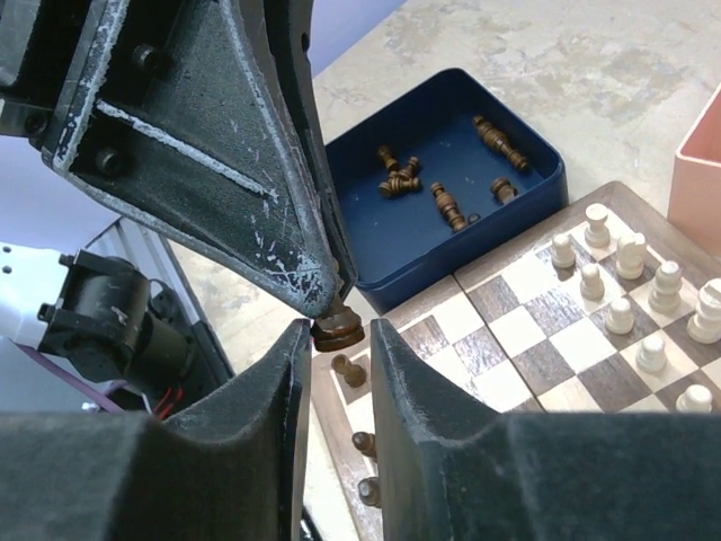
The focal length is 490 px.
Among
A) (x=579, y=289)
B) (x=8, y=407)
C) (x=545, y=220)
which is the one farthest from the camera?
(x=8, y=407)

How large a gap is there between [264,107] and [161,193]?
0.126 ft

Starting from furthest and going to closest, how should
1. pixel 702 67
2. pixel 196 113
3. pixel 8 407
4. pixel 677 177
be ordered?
pixel 8 407 → pixel 702 67 → pixel 677 177 → pixel 196 113

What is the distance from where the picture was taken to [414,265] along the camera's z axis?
1.211 ft

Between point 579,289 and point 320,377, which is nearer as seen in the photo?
point 579,289

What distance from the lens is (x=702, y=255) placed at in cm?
32.0

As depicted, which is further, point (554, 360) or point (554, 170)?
point (554, 170)

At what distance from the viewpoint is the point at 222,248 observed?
13.6 centimetres

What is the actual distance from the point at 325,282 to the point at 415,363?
0.127ft

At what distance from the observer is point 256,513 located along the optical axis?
0.224 ft

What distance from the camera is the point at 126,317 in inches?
15.07

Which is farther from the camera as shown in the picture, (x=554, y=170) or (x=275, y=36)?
(x=554, y=170)

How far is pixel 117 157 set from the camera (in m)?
0.131

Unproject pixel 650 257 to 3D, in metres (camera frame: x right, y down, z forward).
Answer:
(0.195, -0.009, 0.333)

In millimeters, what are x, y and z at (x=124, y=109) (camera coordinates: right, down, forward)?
(-62, -42, 126)

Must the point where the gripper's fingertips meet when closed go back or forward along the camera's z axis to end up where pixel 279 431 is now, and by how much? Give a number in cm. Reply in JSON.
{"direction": "back", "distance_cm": 5.8}

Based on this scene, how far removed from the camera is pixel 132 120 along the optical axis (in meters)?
0.126

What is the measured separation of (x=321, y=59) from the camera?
67.6cm

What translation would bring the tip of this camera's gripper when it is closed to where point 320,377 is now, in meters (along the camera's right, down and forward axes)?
(-0.026, 0.067, 0.238)

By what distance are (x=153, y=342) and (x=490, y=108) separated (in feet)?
1.203

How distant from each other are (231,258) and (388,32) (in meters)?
0.609

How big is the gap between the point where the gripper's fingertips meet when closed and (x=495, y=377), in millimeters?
212

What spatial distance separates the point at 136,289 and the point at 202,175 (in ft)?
1.003

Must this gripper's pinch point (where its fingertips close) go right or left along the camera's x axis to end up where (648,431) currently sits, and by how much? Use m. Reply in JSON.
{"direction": "right", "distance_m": 0.026}

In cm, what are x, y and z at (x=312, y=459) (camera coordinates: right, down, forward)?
(-3.8, 14.8, 38.0)

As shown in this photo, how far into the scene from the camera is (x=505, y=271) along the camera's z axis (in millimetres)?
370

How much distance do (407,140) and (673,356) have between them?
0.319m
